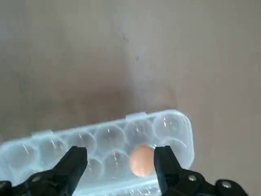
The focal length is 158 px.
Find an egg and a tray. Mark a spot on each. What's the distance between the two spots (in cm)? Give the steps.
Egg: at (142, 161), depth ≈ 24.2 cm
Tray: at (106, 135), depth ≈ 26.1 cm
Offset across the image ≈ 6.9 cm
Depth offset = 26.1 - 24.2 = 1.9 cm
Distance = √(offset across the image² + depth offset²) = √(6.9² + 1.9²) = 7.2 cm
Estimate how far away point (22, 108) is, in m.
0.26
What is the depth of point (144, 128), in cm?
26.0
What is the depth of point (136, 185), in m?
0.27
